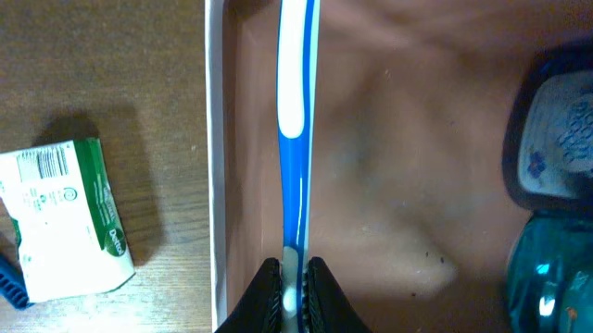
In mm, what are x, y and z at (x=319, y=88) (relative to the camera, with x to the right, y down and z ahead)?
(12, -45, 172)

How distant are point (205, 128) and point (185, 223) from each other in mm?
61

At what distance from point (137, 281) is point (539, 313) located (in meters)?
0.23

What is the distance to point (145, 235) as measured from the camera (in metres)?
0.19

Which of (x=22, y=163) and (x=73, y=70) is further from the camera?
(x=73, y=70)

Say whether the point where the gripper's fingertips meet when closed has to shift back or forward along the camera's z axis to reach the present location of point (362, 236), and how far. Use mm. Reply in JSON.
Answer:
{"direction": "forward", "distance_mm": 88}

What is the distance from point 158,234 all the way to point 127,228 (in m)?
0.02

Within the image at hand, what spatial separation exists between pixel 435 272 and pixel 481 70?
0.399 feet

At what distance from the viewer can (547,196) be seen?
141mm

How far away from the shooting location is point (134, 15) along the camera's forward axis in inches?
6.77

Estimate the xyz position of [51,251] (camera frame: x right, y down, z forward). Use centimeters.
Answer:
(-13.2, 4.5, 15.9)

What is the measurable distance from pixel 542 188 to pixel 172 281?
0.21m

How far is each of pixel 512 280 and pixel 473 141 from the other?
88mm

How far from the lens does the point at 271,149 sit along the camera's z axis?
0.18 metres

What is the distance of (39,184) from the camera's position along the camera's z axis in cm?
15.4

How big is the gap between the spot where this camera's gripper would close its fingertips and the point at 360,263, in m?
0.10

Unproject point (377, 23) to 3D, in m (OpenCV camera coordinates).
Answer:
(0.044, -0.080, 0.166)

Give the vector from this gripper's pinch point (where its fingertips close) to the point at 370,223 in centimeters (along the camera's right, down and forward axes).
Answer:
(4.5, 0.0, 8.7)

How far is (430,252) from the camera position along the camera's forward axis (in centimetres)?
18.3

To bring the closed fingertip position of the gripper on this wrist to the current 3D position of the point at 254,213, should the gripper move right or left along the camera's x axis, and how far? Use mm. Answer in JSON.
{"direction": "left", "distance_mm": 25}

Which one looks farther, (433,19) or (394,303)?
(394,303)

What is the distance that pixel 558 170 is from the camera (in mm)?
131

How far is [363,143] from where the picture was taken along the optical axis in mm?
176

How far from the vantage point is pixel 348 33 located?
167 millimetres
